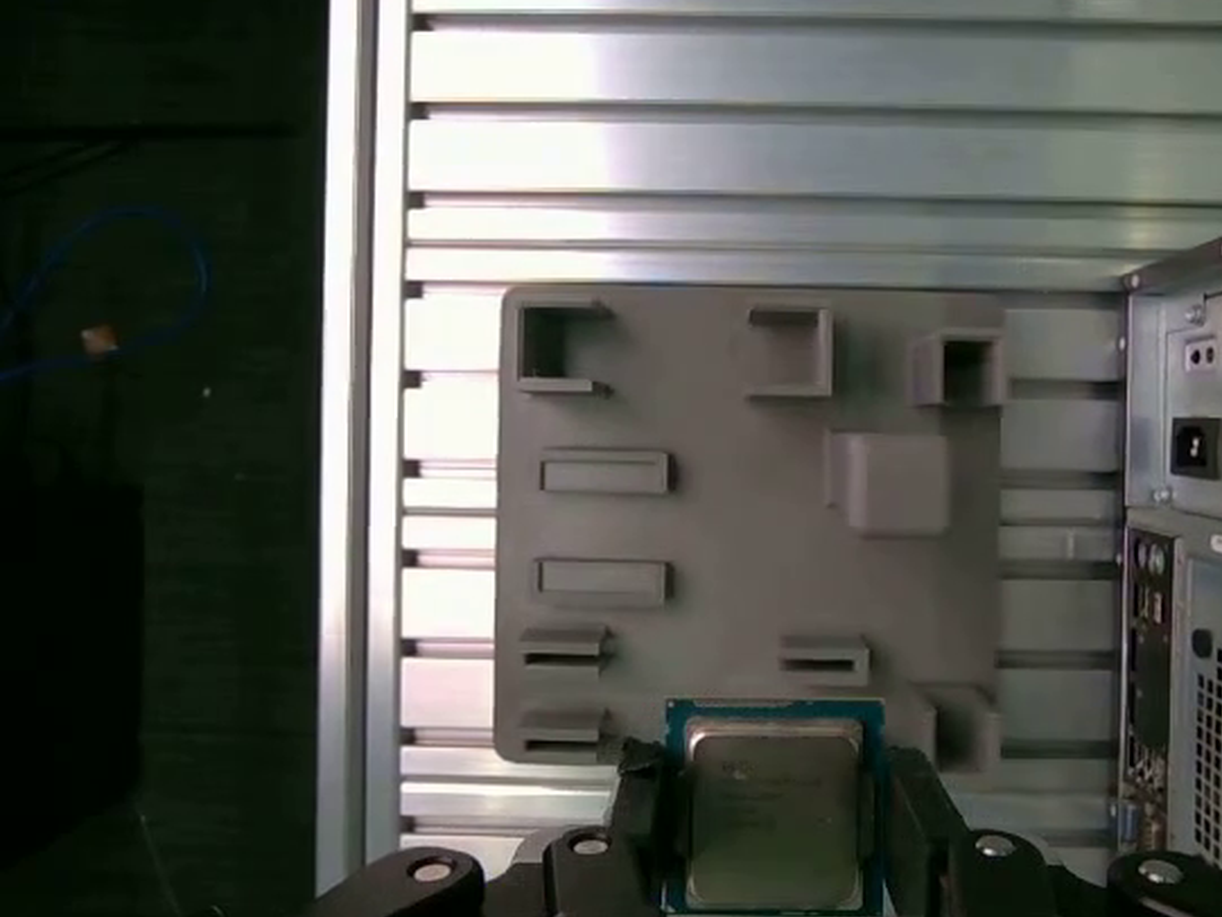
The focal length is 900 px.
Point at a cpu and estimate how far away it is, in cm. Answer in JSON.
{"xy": [773, 798], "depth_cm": 14.9}
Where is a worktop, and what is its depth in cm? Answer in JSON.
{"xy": [791, 102], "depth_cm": 39.5}
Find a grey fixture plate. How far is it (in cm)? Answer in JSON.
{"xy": [723, 407], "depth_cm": 38.8}
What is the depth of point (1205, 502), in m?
0.35
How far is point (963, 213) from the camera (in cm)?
39.4
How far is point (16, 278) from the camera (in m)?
1.25
